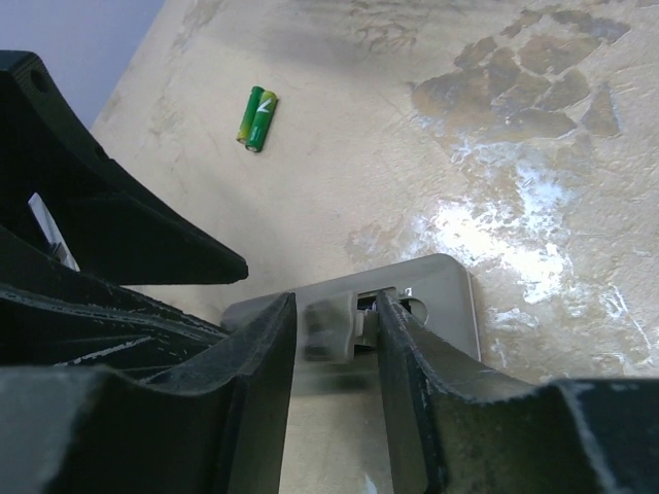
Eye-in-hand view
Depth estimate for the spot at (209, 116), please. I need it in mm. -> 339 millimetres.
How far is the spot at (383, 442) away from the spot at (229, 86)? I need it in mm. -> 297 millimetres.
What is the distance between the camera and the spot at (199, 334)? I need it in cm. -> 15.3 centimetres.
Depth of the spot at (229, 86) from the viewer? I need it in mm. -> 336 millimetres.
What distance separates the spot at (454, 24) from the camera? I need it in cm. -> 20.7 centimetres.
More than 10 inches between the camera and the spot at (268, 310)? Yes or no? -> No.
